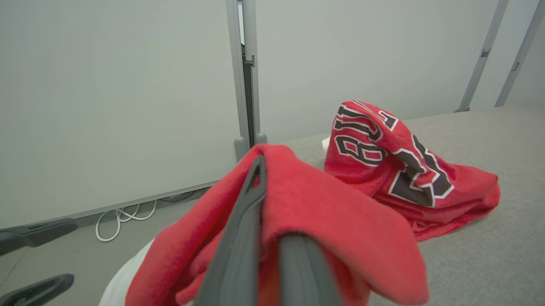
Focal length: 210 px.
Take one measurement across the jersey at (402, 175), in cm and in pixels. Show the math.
True size ≈ 19.2 cm
Edges: (331, 133), (475, 219)
Size in pixels = √((475 - 331)² + (219 - 133)²) = 168 px
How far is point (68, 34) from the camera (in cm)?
44.9
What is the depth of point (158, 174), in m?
0.685
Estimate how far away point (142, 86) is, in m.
0.554
